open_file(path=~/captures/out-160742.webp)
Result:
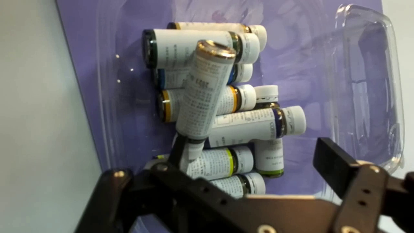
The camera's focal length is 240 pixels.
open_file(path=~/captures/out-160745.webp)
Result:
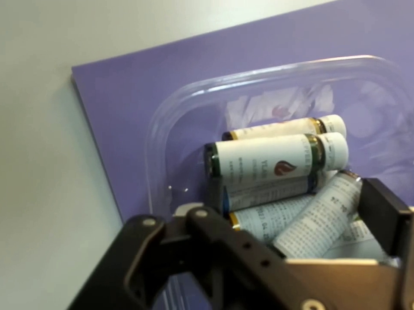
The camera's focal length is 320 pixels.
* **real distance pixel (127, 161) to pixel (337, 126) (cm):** 13
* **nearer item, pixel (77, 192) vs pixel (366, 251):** pixel (366, 251)
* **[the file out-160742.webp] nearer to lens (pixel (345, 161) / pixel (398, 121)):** pixel (345, 161)
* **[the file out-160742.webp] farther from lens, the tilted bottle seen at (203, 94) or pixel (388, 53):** pixel (388, 53)
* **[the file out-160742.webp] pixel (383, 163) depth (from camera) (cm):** 28
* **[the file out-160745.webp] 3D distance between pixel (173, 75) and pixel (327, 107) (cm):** 11
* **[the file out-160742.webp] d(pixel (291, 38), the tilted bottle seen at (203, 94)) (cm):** 14
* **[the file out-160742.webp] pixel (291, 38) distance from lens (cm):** 23
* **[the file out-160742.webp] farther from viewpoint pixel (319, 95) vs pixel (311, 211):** pixel (319, 95)
